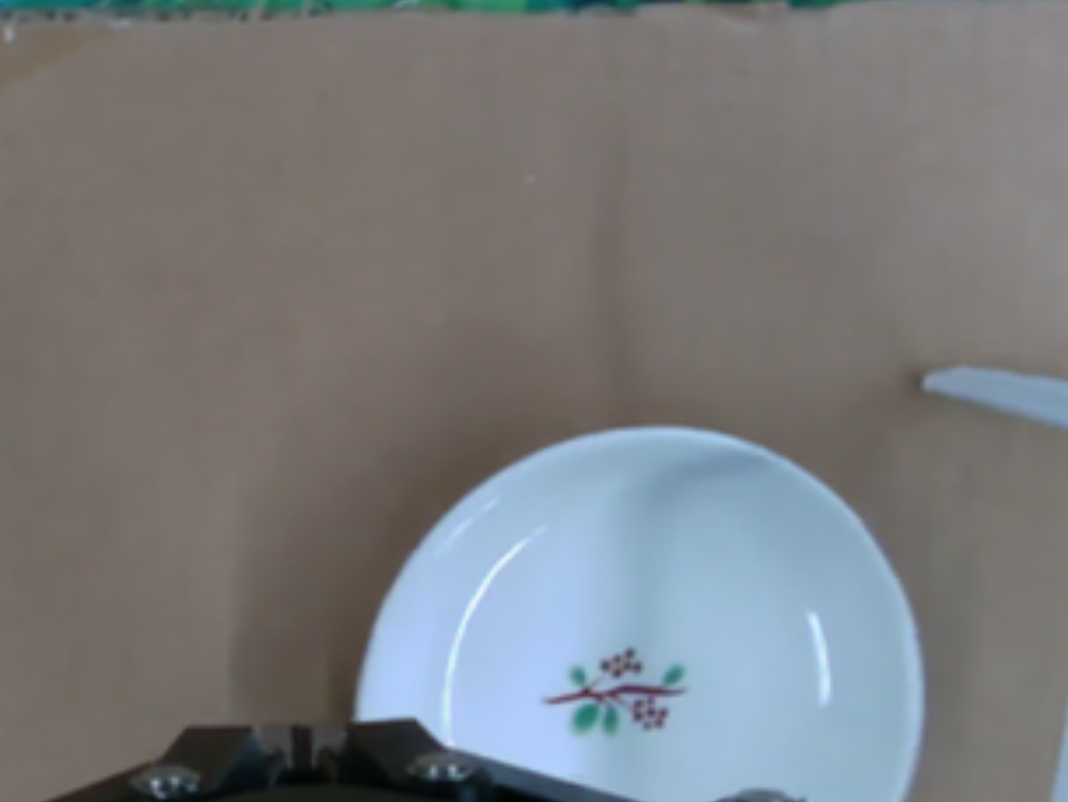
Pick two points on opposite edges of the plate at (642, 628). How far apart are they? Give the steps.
Actual size: about 9.7 cm
Edges: (436, 531), (919, 728)
Size in the image = sqrt((919 - 436)^2 + (728 - 531)^2) = 522 px
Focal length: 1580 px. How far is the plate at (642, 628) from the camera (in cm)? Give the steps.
Distance from the camera = focal length * actual size / size in the image = 1580 * 9.7 / 522 = 29.4 cm
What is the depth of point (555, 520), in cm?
28.8
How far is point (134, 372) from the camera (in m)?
0.286
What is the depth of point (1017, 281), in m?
0.304
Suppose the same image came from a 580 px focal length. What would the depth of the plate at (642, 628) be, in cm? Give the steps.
Distance from the camera = focal length * actual size / size in the image = 580 * 9.7 / 522 = 10.8 cm
